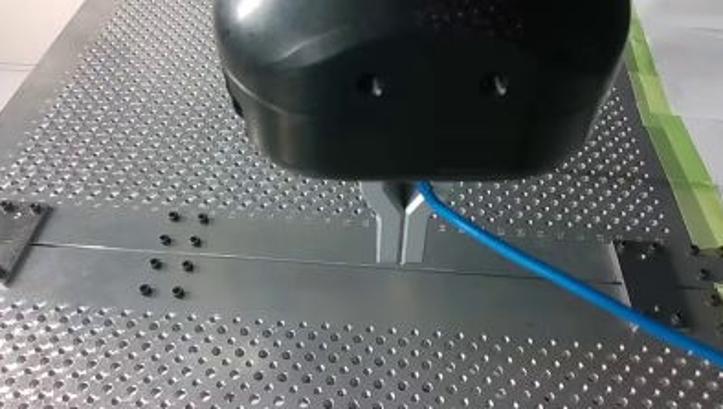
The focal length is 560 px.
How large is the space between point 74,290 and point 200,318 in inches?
4.88

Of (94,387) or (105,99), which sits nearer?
(94,387)

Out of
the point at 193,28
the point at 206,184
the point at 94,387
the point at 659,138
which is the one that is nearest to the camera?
the point at 94,387

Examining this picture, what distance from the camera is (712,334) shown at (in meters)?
0.499

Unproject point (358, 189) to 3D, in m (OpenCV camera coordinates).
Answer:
(-0.003, -0.016, 0.610)

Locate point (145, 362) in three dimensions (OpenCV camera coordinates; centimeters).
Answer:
(-18.1, 13.3, 46.6)

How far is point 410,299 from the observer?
51.5 centimetres

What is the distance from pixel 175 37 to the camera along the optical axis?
0.799 metres

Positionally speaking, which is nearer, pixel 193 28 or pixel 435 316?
pixel 435 316

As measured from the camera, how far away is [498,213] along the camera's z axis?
0.591 m

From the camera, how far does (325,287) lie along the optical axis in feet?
1.712

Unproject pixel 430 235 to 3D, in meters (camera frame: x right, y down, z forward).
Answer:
(0.070, 0.032, 0.568)

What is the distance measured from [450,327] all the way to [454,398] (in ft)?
0.218

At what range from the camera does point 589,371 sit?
47.3 cm

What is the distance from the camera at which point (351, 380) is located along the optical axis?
46.3cm

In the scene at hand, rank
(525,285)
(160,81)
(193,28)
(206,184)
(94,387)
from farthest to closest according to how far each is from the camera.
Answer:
(193,28) → (160,81) → (206,184) → (525,285) → (94,387)

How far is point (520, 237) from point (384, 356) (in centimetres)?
19.6

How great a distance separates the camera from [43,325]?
1.599 ft

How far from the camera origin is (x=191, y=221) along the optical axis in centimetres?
57.2

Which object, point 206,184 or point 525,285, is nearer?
point 525,285

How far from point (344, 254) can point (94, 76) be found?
0.436 m

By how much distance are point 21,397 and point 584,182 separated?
58.0 centimetres

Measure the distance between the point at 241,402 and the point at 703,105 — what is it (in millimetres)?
672
